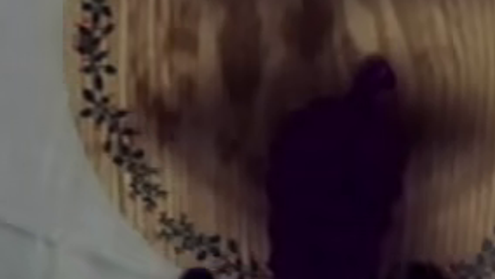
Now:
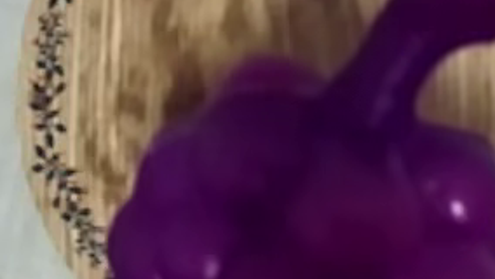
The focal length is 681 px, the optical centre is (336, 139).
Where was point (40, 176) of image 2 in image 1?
[90, 121]
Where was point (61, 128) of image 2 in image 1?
[111, 69]
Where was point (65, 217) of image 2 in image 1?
[117, 161]
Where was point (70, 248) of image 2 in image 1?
[123, 193]
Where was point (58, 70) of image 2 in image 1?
[105, 11]
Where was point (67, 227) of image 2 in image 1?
[119, 172]
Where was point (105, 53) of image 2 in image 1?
out of view
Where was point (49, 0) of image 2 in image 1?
out of view
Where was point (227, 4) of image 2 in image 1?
out of view
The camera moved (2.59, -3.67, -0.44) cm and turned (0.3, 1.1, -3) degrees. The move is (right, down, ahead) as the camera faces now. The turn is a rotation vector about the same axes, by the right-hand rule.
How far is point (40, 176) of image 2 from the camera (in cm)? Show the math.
Same point in image 1: (90, 121)
Lens distortion: too large to triangulate
Depth ≈ 36.2 cm
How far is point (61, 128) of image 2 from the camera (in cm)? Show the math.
Same point in image 1: (111, 69)
Lens distortion: too large to triangulate
Depth ≈ 36.0 cm
